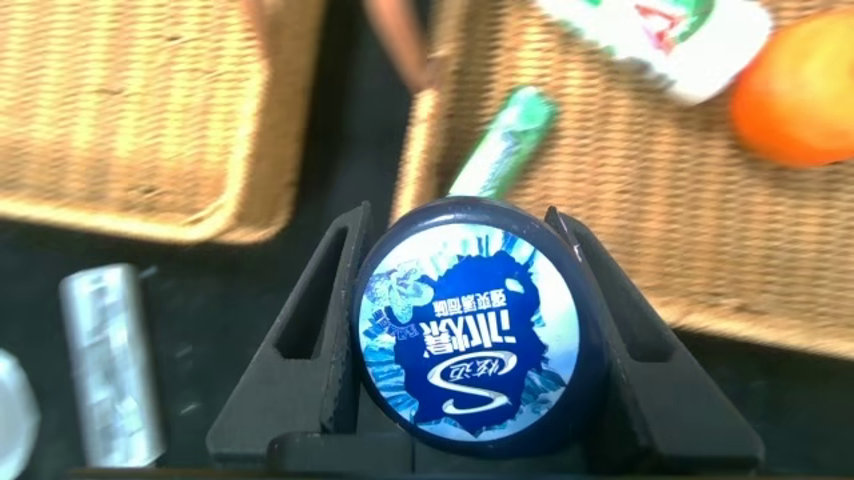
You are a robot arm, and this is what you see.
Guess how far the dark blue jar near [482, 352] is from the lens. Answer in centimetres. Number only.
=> 8
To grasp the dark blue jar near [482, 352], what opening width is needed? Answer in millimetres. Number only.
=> 44
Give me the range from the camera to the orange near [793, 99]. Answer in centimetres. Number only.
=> 20
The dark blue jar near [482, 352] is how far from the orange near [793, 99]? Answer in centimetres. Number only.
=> 23
